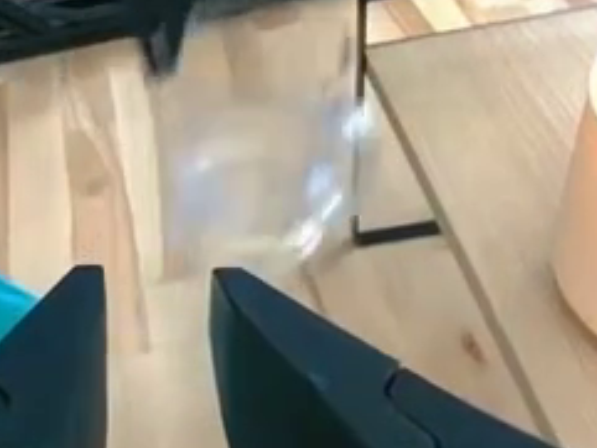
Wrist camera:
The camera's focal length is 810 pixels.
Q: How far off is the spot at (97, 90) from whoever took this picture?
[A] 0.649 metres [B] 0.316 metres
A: [A] 0.649 metres
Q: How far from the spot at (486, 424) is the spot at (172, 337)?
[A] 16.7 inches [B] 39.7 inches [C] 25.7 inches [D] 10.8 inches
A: [A] 16.7 inches
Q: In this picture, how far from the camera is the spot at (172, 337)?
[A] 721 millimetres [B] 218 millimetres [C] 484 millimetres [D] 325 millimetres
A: [C] 484 millimetres
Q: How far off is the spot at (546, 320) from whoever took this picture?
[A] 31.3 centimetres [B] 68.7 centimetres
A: [A] 31.3 centimetres
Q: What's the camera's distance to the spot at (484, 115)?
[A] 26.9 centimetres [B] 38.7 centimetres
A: [B] 38.7 centimetres
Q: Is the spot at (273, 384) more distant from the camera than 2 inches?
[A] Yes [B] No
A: [A] Yes
